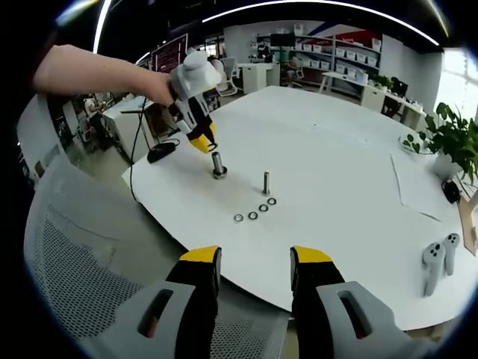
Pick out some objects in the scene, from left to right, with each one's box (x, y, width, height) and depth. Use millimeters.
1. white desk: [132, 87, 346, 243], 390 mm
2. black computer mouse: [147, 142, 29, 22], 468 mm
3. metal bolt: [212, 152, 15, 28], 375 mm
4. white office chair: [216, 58, 22, 38], 1924 mm
5. white desk: [237, 63, 43, 31], 2989 mm
6. metal bolt: [262, 171, 8, 24], 333 mm

